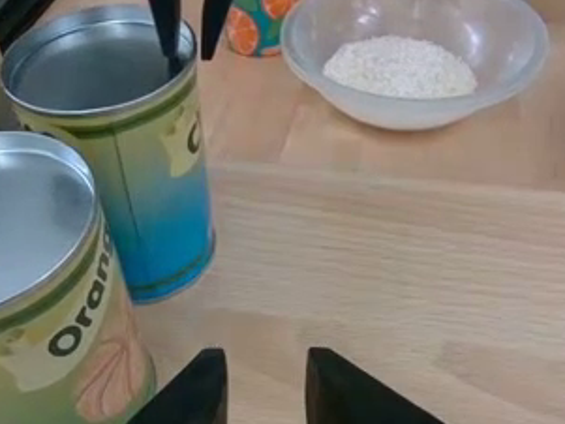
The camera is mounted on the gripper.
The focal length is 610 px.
Query: Measure the Orange can seen at column 6, row 304 to the blue-labelled can seen at column 136, row 166, straight line.
Result: about 8.0 centimetres
Query: Say whether the Orange can seen at column 6, row 304 is located less than 30 centimetres from the camera that shot this.
Result: yes
Query: Which one is less deep in the scene, pixel column 55, row 331 or the blue-labelled can seen at column 136, row 166?
Result: pixel column 55, row 331
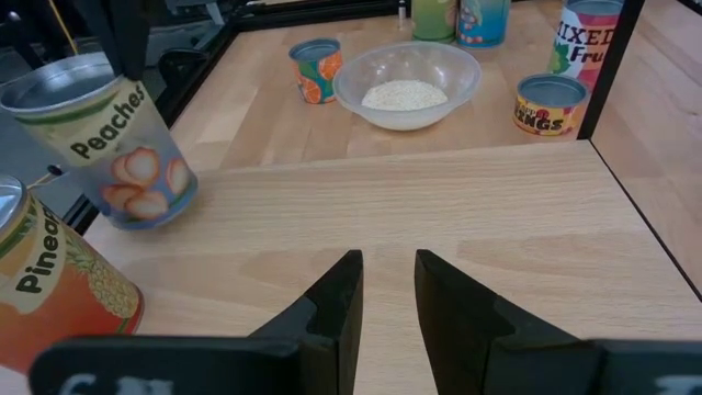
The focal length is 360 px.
Query: Measure the orange can seen at column 49, row 288 to pixel column 115, row 199, straight line.
Result: about 7.2 centimetres
Query: Say whether the pale can seen at column 110, row 143 is located less than 13 centimetres from the camera that shot this.
Result: no
Query: Which one is less deep in the scene, pixel column 349, row 368 or the tall can seen at column 588, row 40?
Result: pixel column 349, row 368
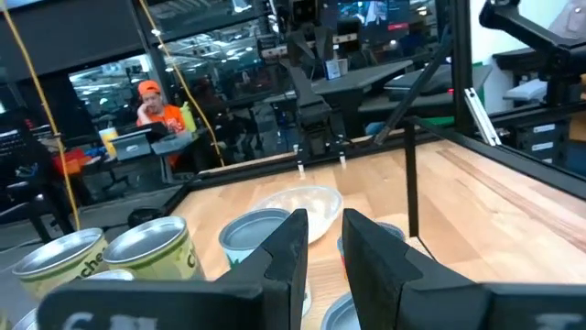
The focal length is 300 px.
Query: Measure pixel column 13, row 161 to the person seen at column 146, row 104, straight line.
Result: about 104.6 centimetres
Query: Say whether pixel column 447, row 97 is located less than 60 centimetres from the camera that shot this.
Result: no
Query: Which one is less deep in the scene, the person seen at column 146, row 104 or pixel column 13, row 161?
Result: pixel column 13, row 161
